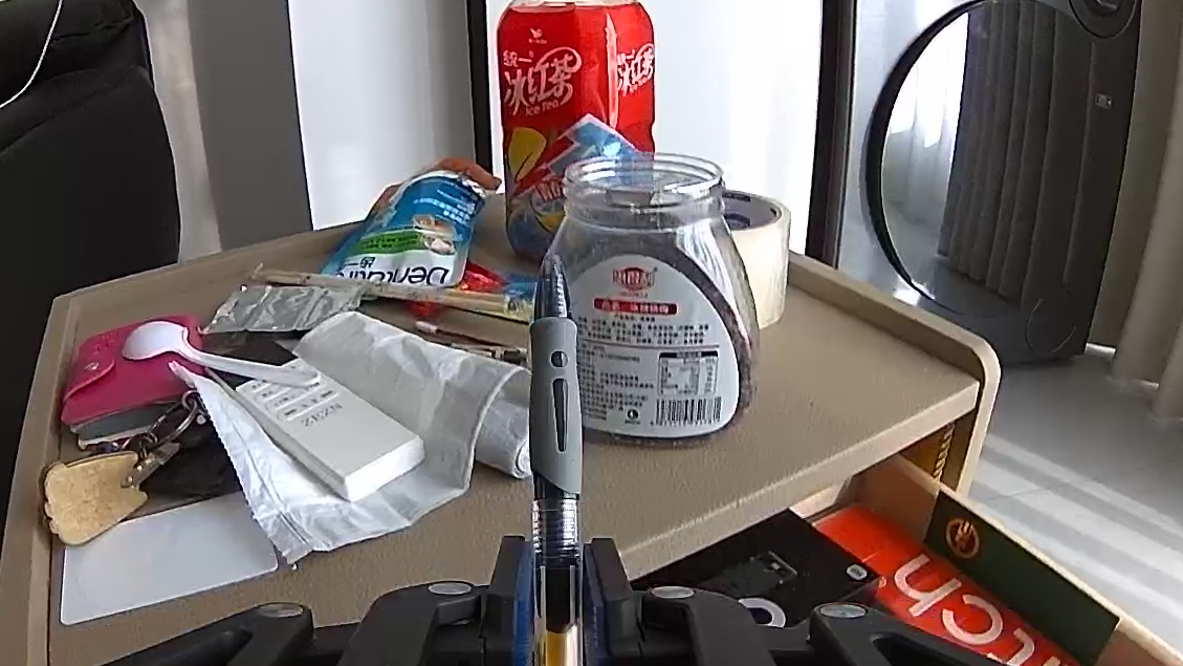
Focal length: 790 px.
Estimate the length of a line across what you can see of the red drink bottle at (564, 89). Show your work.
Actual size ~ 9.4 cm
Endpoints: (498, 89), (655, 89)
Size in pixels = 655 - 498 = 157 px
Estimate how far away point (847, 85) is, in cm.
98.3
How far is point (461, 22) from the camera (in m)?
1.034
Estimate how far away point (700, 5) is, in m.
0.949
